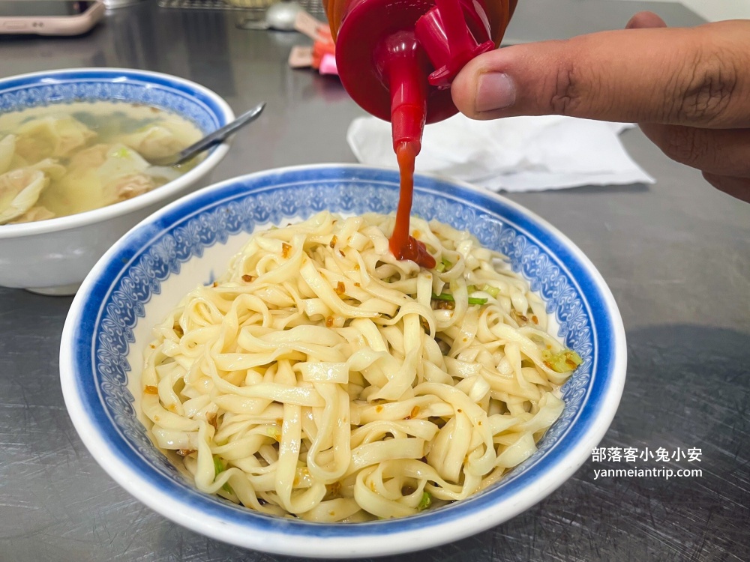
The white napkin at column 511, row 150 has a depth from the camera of 36.7 cm.
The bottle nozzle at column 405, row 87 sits 18.5 cm from the camera.
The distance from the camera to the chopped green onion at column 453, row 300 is 22.8 cm.
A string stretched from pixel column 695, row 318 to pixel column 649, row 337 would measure 2.8 cm.
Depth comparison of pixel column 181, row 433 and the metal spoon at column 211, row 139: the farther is the metal spoon at column 211, row 139.
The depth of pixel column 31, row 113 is 31.7 cm.
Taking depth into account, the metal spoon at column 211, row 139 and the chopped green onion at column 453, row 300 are 12.3 cm apart.
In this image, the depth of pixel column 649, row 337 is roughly 27.7 cm.
